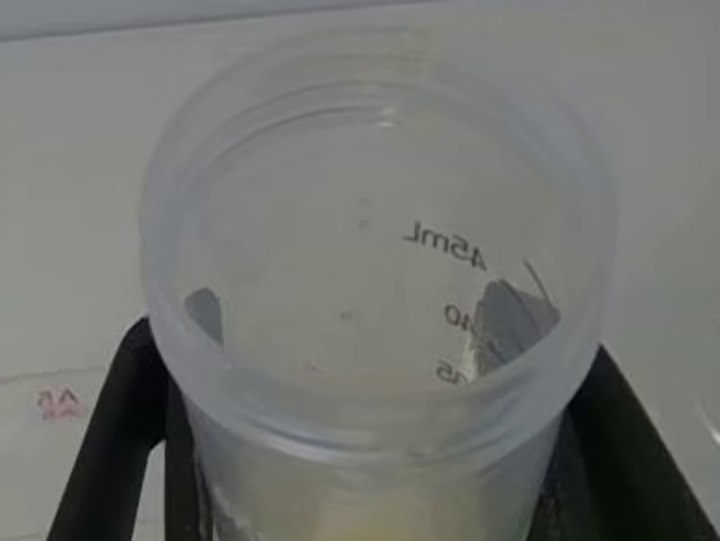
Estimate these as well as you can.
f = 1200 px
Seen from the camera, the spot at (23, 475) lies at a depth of twenty-five centimetres.
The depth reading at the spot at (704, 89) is thirty-five centimetres.
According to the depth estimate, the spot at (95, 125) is thirty-two centimetres from the camera.
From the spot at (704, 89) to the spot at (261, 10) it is thirteen centimetres.
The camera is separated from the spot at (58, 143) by thirty-two centimetres.
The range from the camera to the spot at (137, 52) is thirty-four centimetres.
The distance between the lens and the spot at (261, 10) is thirty-four centimetres.
